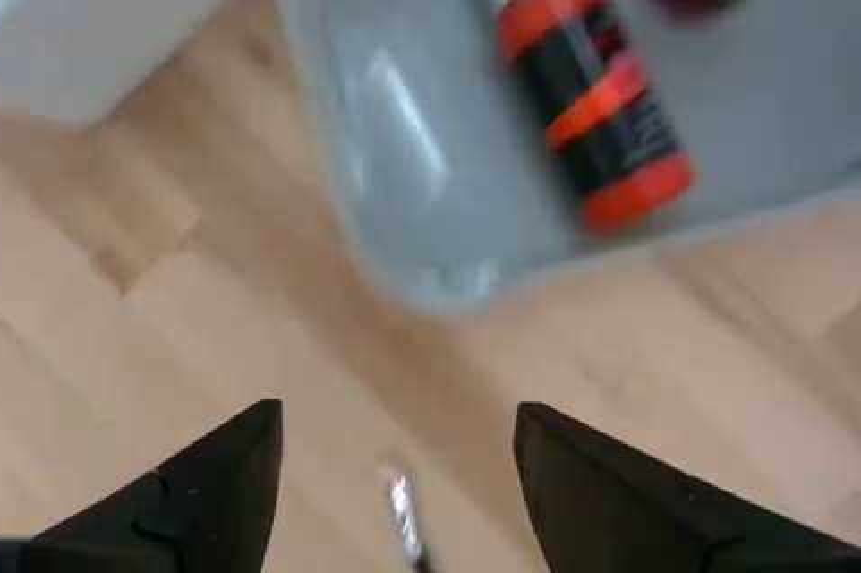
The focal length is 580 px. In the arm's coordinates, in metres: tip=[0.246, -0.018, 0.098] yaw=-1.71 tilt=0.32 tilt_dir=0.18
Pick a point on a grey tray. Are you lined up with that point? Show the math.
Grey tray: at (781, 77)
Going straight down, the gripper lands at: (404, 358)
Offset right in the image ≈ 0.128 m
Offset up in the image ≈ 0.099 m
Image right, in the arm's axes = (cos(yaw), sin(yaw)) = (cos(-1.71), sin(-1.71)) = (-0.139, -0.990)
Image up, in the arm's axes = (-sin(yaw), cos(yaw)) = (0.990, -0.139)
Move = offset right × image right + offset up × image up = 0.128 × (-0.139, -0.990) + 0.099 × (0.990, -0.139) = (0.080, -0.140) m
Target = tip + move = (0.246, -0.018) + (0.080, -0.140) = (0.326, -0.158) m
Length of the move = √(0.080² + (-0.140)²) = 0.161 m
Lined up (within 0.02 m)? 0.161 ≥ 0.02, so no
